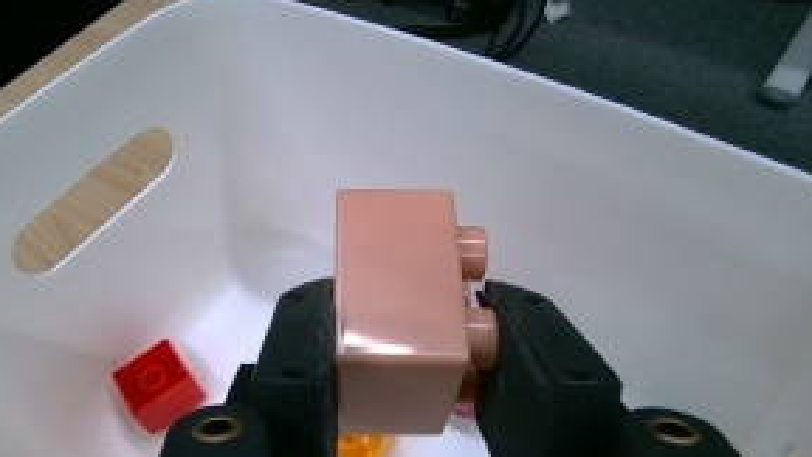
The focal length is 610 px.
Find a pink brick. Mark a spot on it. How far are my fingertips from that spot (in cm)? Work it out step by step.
Where the fingertips would meet: at (407, 360), depth ≈ 11.2 cm
Pink brick: at (401, 308), depth ≈ 9.3 cm
Ahead = object depth − fingertip depth = 9.3 − 11.2 = -1.9 cm
Right of the fingertips ≈ -0.2 cm
Down from the fingertips ≈ -0.9 cm
Total distance = √(ahead² + right² + down²) = √((-1.9)² + (-0.2)² + (-0.9)²) = 2.1 cm
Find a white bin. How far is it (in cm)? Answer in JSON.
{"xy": [666, 229], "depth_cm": 19.5}
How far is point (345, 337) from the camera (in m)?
0.091
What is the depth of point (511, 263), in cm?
25.7
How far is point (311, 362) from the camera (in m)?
0.079
